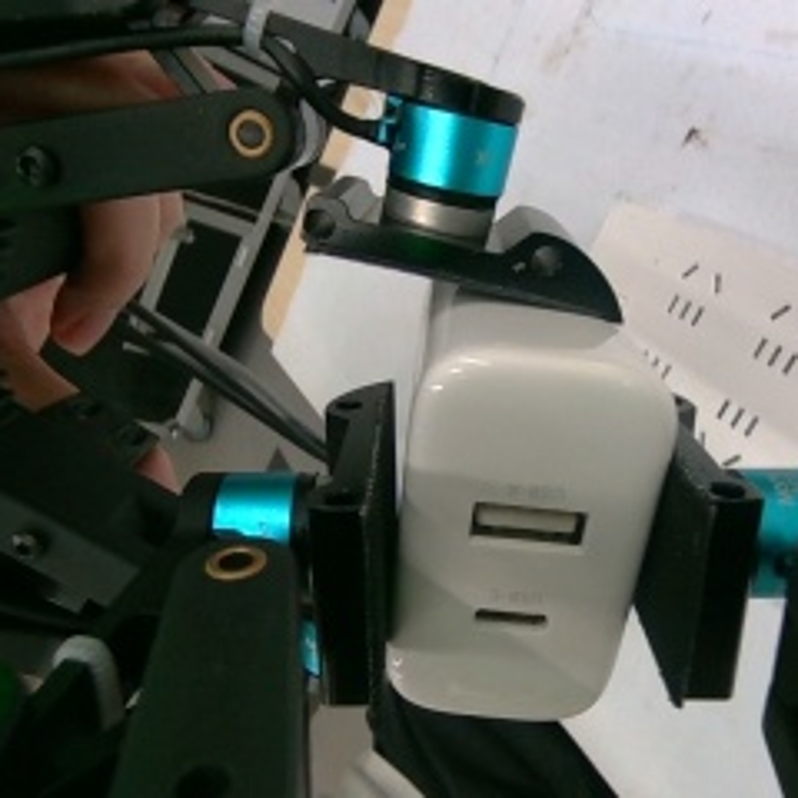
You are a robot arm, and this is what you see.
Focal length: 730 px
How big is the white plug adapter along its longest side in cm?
I'd put the white plug adapter at 5.3 centimeters.

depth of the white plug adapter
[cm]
It's about 8.2 centimeters away.

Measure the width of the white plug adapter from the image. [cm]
Just about 3.0 centimeters.

